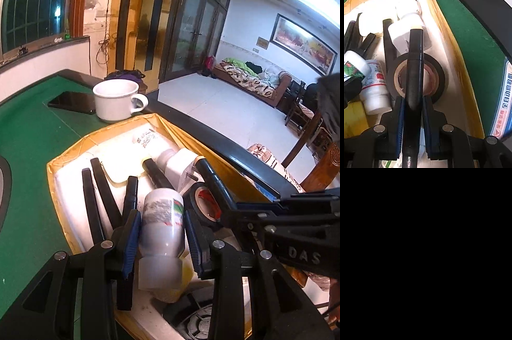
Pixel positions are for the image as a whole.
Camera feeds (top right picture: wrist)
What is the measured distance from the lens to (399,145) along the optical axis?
0.250 ft

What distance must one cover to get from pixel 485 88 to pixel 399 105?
11.3cm

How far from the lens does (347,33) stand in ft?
0.671

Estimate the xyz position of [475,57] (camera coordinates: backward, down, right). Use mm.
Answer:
(-182, -33, 63)

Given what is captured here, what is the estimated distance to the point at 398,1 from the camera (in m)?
0.181

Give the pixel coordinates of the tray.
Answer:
(457, 50)

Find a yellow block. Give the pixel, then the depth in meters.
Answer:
(350, 116), 0.147 meters

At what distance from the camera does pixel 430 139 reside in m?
0.080

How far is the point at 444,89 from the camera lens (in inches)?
6.63

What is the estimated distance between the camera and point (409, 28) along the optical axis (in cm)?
14.4

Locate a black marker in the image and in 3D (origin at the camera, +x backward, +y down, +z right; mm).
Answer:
[414,74], at (-122, -8, -11)

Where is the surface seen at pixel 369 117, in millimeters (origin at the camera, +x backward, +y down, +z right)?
(-166, 43, -70)

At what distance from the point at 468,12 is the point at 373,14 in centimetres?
14.9

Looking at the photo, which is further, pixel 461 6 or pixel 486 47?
pixel 461 6

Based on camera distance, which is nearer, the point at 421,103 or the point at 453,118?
the point at 421,103

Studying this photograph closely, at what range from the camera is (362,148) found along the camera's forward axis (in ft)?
0.207

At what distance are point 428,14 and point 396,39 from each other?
0.256 ft

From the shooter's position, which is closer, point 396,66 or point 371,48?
point 396,66

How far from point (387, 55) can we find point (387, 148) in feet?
0.405

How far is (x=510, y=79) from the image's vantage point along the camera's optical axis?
0.169 metres
